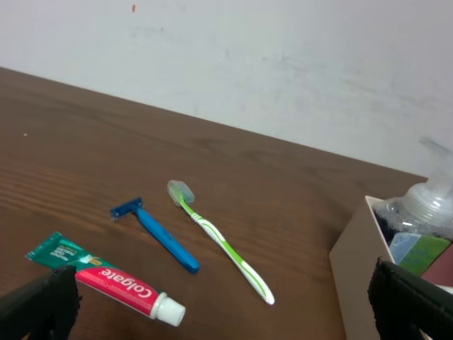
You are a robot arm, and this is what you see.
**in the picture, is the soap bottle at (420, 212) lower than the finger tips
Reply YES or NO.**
NO.

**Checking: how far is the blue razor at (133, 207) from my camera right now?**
34.6 cm.

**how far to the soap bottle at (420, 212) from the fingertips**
26.0 cm.

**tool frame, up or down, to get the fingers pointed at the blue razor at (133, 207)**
Down.

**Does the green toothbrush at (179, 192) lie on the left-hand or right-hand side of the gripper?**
Left.

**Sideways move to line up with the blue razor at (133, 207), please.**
Left: 9.6 cm.

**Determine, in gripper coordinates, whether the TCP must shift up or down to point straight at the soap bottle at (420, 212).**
Down.

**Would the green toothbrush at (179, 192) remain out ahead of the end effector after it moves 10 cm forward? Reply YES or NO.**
YES.

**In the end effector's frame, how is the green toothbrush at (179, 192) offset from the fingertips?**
Left: 4.9 cm, down: 12.1 cm, forward: 26.2 cm.

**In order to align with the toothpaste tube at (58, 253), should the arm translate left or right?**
Left.

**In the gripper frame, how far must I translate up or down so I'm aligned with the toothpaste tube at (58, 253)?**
Down: 11.5 cm.

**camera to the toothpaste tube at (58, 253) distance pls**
27.3 cm.

